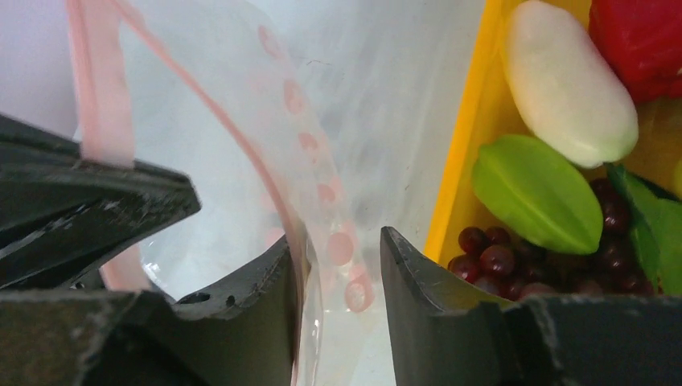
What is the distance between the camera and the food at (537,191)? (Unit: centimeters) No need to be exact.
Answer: 22 cm
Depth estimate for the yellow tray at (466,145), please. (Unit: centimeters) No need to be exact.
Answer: 23 cm
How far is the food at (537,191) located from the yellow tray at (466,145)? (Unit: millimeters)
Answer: 53 mm
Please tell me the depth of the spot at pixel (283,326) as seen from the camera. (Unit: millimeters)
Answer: 94 mm
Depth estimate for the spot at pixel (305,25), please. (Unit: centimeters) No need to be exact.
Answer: 38 cm
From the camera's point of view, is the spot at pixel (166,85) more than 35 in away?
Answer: no
